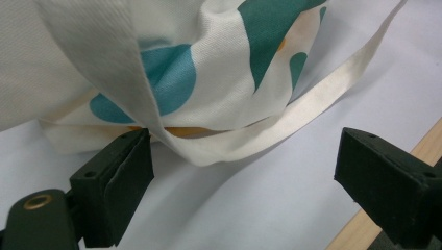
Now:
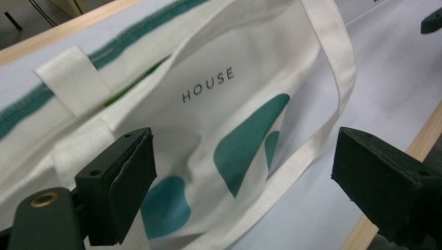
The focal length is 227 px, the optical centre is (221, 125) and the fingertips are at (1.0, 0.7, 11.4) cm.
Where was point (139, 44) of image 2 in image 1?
out of view
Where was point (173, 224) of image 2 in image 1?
[168, 96]
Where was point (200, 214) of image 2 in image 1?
[207, 95]
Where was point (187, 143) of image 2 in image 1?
out of view
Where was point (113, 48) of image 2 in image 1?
out of view
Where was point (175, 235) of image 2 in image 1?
[168, 122]
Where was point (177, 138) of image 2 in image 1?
out of view
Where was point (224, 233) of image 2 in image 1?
[231, 148]
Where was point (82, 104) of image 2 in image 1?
out of view
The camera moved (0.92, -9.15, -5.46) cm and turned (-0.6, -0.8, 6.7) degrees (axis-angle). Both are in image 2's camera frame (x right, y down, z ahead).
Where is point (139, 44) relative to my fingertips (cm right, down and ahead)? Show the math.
Same point in image 1: out of view, so can't triangulate
Depth by eye: about 14.0 cm
Right of the camera = (x - centre x) * depth / focal length = (139 - 221) * 14.0 / 227 = -5.1 cm
Down from the camera = (y - centre y) * depth / focal length = (44 - 125) * 14.0 / 227 = -5.0 cm
Offset = (right, down, depth) - fingertips = (-5.1, -5.0, 14.0) - (1.0, 0.7, 11.4) = (-6.1, -5.7, 2.6) cm
Would closing now pinch that exact spot? no
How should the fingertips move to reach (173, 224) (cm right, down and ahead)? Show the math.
Same point in image 1: (168, 96)
Lens distortion: small
Corrected for the turn = (168, 96) rotated by (0.6, 0.8, -6.7) degrees = (168, 100)
Disparity in y = 100 - 224 = -124 px
Pixels from centre = 100 - 125 = -25 px
Depth = (focal length * move down - pixels from centre * move ahead) / disparity = (227 * (-9.15) - (-25) * (-5.46)) / (-124) = (-2077.05 - 136.5) / (-124) = -2213.55 / (-124) = 17.9 cm
Right of the camera = (x - centre x) * depth / focal length = (173 - 221) * 17.9 / 227 = -3.8 cm
Down from the camera = (y - centre y) * depth / focal length = (224 - 125) * 17.9 / 227 = 7.8 cm
Offset = (right, down, depth) - fingertips = (-3.8, 7.8, 17.9) - (1.0, 0.7, 11.4) = (-4.8, 7.1, 6.5) cm
Would closing now pinch that exact spot? no
